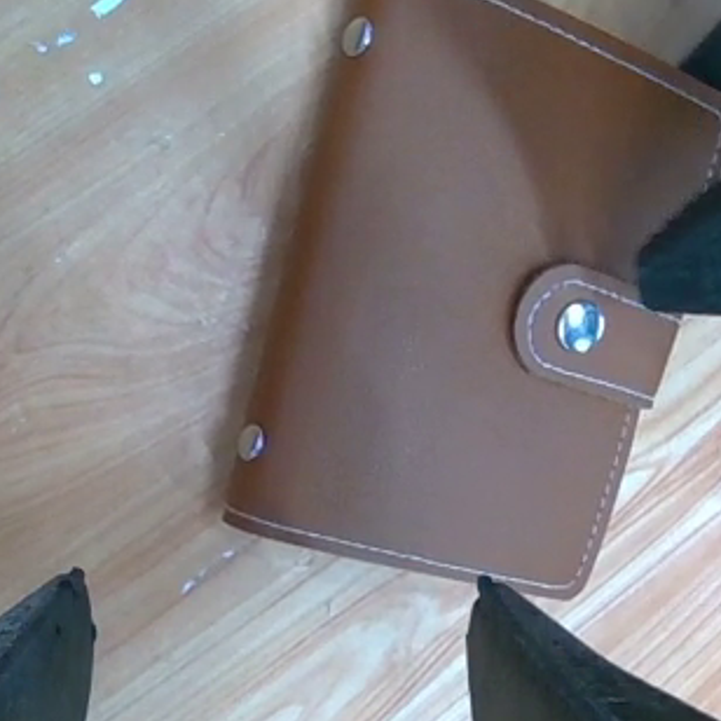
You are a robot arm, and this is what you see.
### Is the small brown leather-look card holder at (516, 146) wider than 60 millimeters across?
Yes

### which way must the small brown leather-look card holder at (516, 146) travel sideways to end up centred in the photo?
Left

